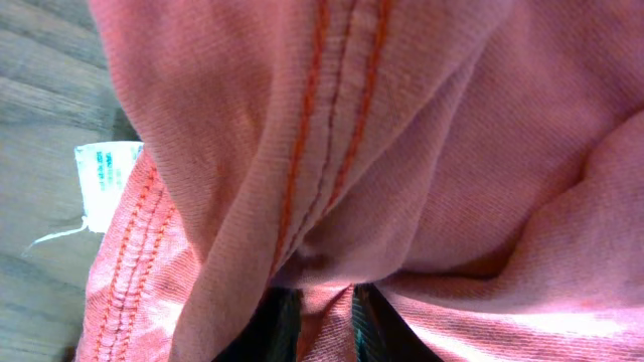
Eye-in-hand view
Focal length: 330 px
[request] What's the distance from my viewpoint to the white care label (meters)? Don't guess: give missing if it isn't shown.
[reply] 0.080 meters
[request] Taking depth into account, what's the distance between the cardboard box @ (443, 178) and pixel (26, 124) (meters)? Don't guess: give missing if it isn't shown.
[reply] missing
